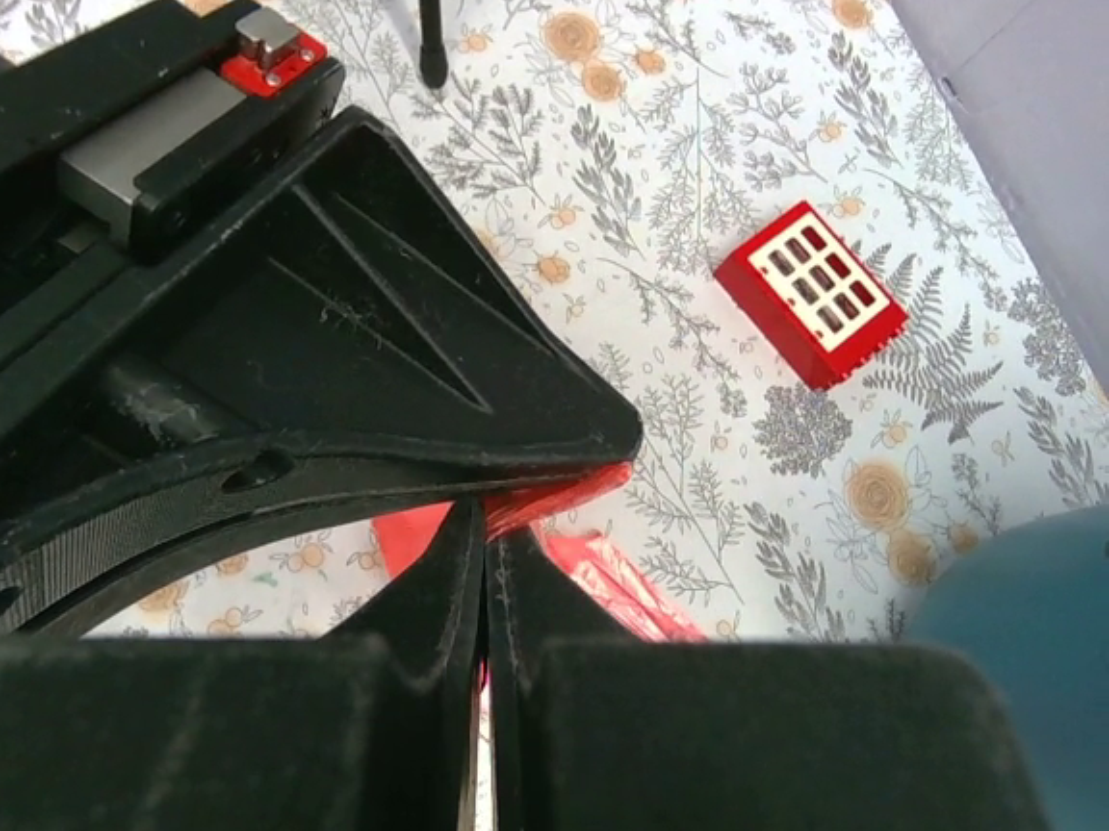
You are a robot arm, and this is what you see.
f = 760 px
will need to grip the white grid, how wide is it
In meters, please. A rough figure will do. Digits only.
0.07
